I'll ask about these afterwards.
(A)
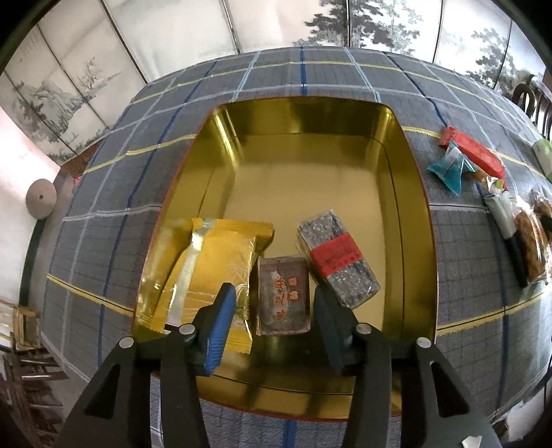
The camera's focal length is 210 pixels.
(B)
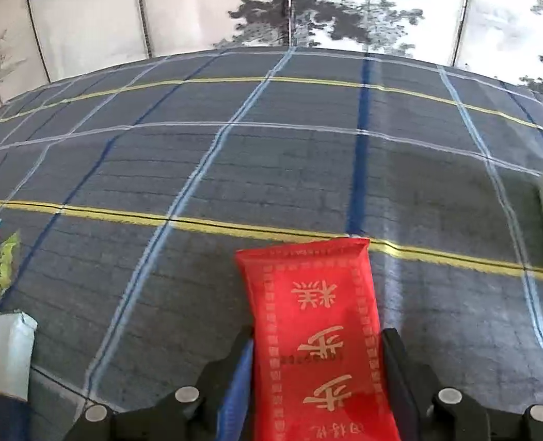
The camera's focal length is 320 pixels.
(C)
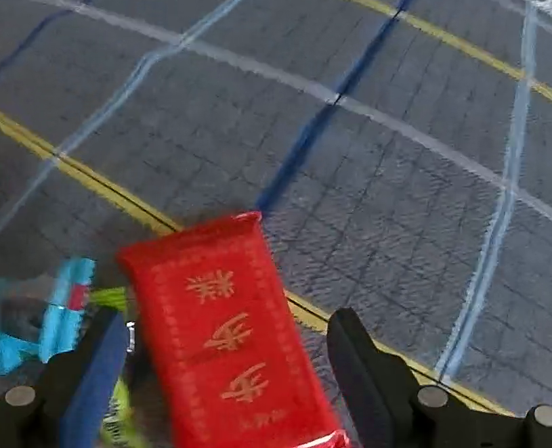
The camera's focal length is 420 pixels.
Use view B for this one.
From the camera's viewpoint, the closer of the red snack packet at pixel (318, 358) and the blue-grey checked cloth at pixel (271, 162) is the red snack packet.
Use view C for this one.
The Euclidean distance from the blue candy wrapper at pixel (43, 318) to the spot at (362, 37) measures 237 mm.
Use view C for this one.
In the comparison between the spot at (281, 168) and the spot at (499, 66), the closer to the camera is the spot at (281, 168).
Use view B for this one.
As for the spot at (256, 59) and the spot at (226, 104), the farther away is the spot at (256, 59).
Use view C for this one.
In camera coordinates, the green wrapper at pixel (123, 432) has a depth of 121 mm.
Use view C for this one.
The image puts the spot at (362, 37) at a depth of 245 mm.
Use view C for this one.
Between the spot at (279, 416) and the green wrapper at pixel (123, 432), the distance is 52 mm.
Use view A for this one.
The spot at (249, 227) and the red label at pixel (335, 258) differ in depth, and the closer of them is the red label at pixel (335, 258).
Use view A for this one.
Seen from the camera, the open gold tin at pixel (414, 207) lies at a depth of 124 mm.
